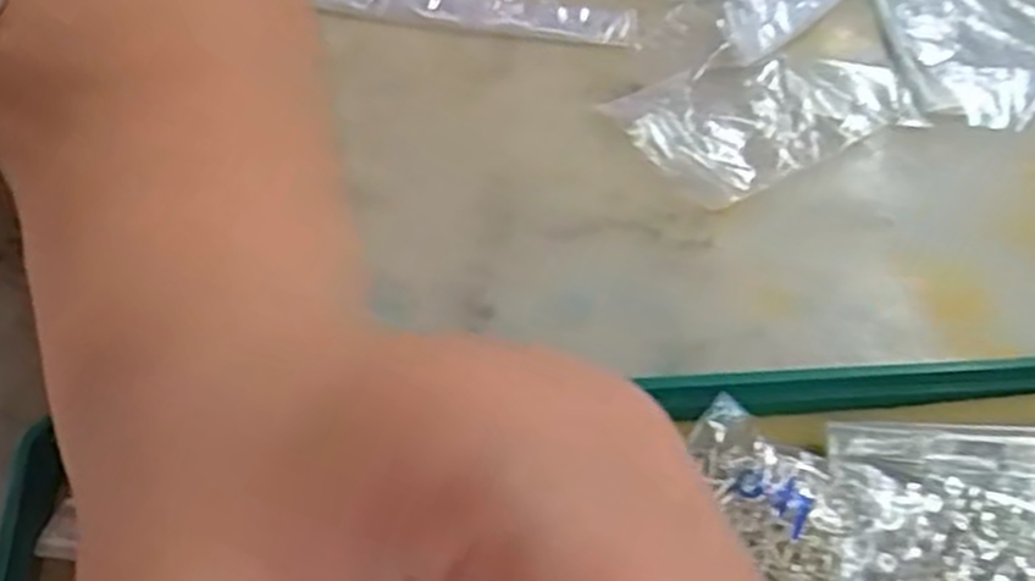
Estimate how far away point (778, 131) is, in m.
0.334
